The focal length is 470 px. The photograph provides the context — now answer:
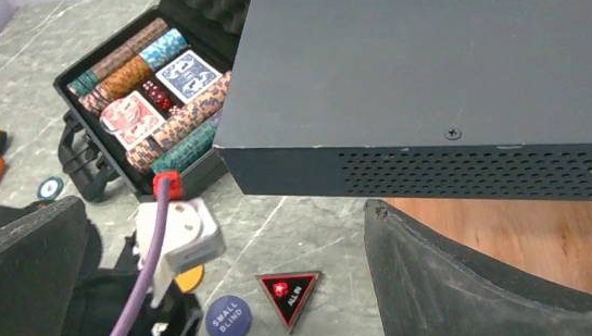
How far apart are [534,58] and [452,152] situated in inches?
2.09

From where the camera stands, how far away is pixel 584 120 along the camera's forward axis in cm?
17.9

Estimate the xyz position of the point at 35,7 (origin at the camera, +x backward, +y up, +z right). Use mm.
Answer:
(-912, 336, -545)

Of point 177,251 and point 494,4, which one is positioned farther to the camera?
point 177,251

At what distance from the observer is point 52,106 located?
2.388 ft

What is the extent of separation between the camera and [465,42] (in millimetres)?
210

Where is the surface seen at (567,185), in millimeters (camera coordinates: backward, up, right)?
(-198, -6, 105)

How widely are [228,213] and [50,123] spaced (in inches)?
14.44

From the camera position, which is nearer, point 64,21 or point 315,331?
point 315,331

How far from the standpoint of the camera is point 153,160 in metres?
0.581

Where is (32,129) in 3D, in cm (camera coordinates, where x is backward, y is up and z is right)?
(-70.7, 6.0, -42.3)

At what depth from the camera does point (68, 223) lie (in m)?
0.128

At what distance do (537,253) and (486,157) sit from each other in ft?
1.028

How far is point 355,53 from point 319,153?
53 millimetres

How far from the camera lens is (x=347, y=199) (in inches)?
21.09

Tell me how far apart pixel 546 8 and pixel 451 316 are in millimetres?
172

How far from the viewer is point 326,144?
19.8 cm

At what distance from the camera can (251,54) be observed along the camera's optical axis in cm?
23.5

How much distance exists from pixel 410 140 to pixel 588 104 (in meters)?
0.063

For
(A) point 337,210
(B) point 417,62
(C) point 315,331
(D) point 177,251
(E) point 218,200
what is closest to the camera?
(B) point 417,62

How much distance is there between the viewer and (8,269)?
0.094 metres

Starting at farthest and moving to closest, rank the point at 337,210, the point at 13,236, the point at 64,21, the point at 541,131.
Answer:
the point at 64,21, the point at 337,210, the point at 541,131, the point at 13,236

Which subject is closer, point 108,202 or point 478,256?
point 478,256
